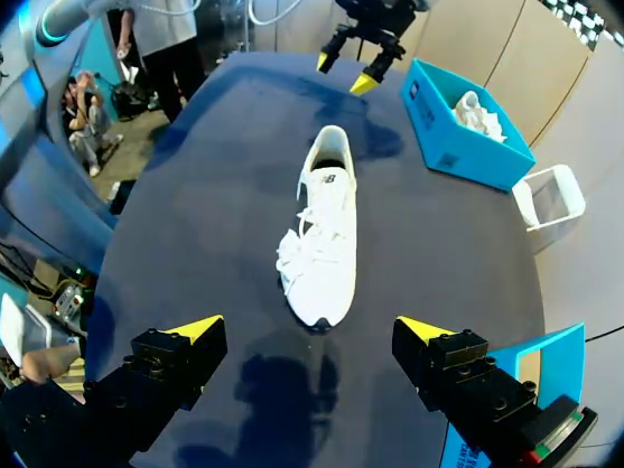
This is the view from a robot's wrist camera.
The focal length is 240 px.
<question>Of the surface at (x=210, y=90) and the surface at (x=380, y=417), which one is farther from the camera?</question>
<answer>the surface at (x=210, y=90)</answer>
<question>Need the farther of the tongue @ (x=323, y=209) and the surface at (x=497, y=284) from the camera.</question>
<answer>the surface at (x=497, y=284)</answer>
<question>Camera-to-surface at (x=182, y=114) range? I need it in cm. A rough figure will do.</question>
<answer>51 cm</answer>
